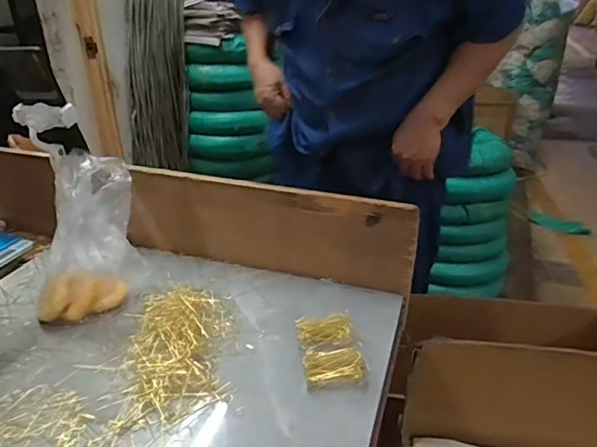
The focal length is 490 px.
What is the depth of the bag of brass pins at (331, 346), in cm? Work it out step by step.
Opposite edges: (324, 316), (339, 386)
True size ≈ 8.8 cm
Size in the image = √((339 - 324)² + (386 - 316)²) = 72 px
Depth = focal length × true size / size in the image = 490 × 8.8 / 72 = 59.9 cm
